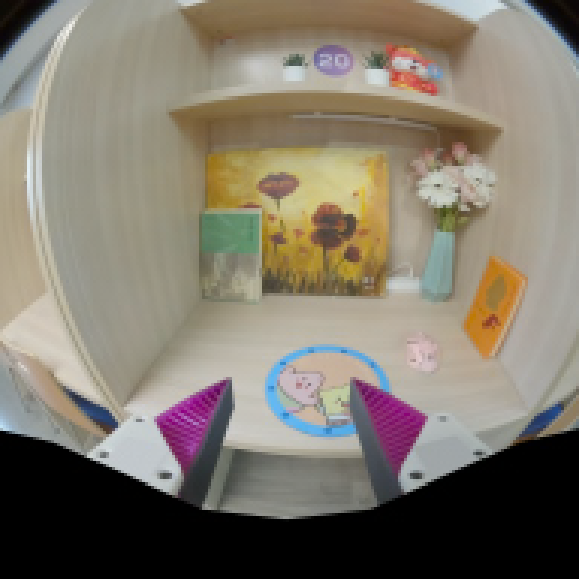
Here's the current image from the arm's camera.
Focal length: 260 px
dist the point at (281, 462) to the desk @ (236, 351) - 30.3 in.
the point at (251, 248) to the point at (357, 490) dist - 39.7 in.
the point at (251, 248) vs the desk @ (236, 351) closest - The desk @ (236, 351).
closer to viewer the point at (281, 462) vs the point at (477, 140) - The point at (477, 140).
nearest pick (the point at (300, 67), the point at (339, 291)) - The point at (300, 67).
the point at (357, 490)/the point at (432, 300) farther from lens - The point at (357, 490).
